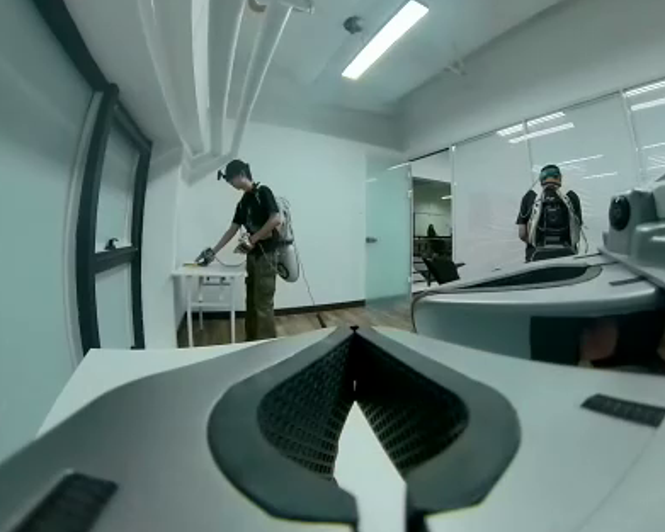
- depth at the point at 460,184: 10 ft
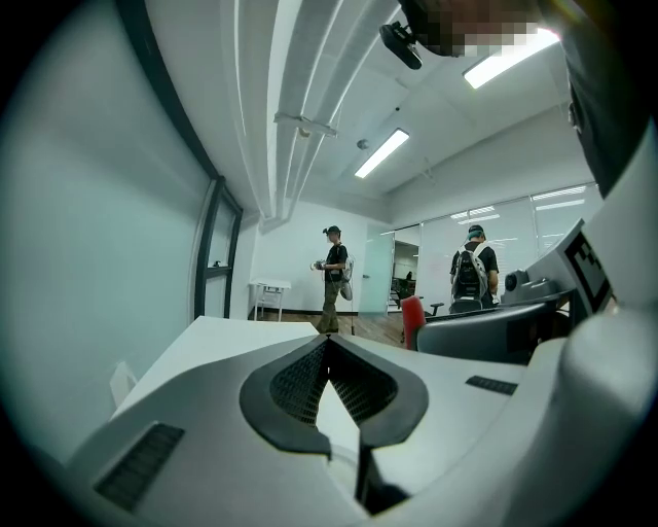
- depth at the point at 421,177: 10 ft
